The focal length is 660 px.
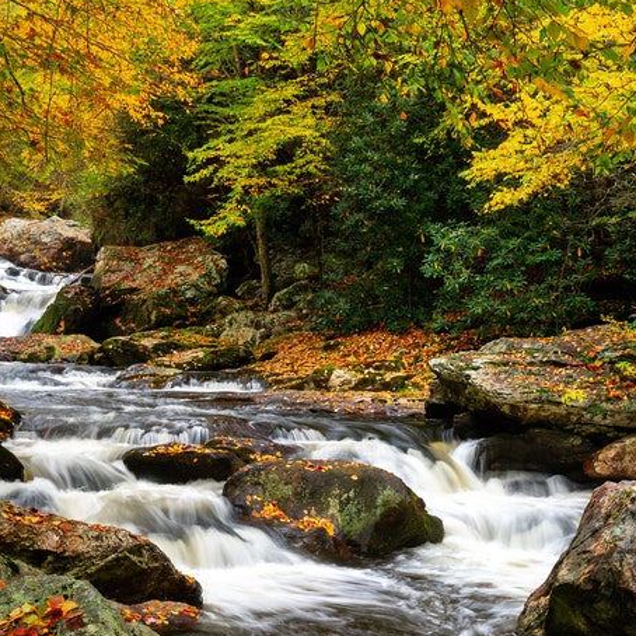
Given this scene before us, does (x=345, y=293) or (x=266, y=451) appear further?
(x=345, y=293)

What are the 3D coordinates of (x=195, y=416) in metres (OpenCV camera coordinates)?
(-1.93, 1.56, 10.21)

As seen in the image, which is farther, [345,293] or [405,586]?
[345,293]

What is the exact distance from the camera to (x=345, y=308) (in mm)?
15541

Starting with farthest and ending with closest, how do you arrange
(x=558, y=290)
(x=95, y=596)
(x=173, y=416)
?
(x=558, y=290) > (x=173, y=416) > (x=95, y=596)

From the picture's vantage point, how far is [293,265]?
18322 mm

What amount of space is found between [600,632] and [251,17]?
13077 mm

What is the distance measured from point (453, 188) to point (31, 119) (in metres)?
10.6

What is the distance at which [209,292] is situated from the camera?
18.5 m

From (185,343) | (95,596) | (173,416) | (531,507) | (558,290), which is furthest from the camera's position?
(185,343)

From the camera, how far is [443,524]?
772cm

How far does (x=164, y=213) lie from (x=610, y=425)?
52.3ft

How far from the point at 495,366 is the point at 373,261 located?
6587 mm

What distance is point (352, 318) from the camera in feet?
51.3

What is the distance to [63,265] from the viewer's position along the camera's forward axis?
2636cm

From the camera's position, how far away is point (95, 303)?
19002 mm

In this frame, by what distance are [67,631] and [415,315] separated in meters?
13.4

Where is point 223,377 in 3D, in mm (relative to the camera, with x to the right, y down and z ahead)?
(-2009, 1266, 13802)

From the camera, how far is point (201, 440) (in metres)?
9.26

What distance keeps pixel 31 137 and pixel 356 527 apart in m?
4.80

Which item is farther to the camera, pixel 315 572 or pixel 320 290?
pixel 320 290

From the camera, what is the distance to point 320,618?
5.50 meters

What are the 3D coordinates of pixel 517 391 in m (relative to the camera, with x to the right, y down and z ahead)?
(2.71, 1.01, 9.08)
